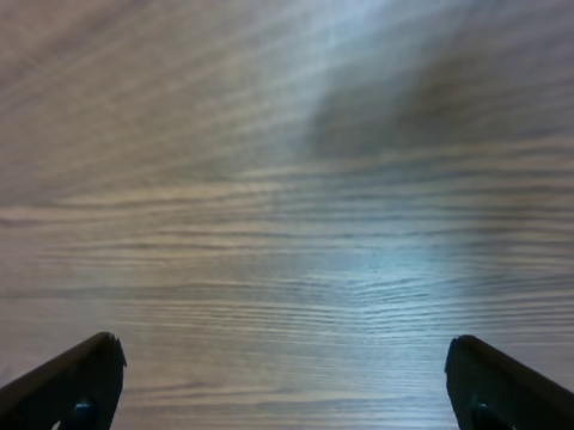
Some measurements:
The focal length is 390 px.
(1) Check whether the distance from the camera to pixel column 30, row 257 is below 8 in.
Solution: no
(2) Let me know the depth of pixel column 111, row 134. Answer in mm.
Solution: 227
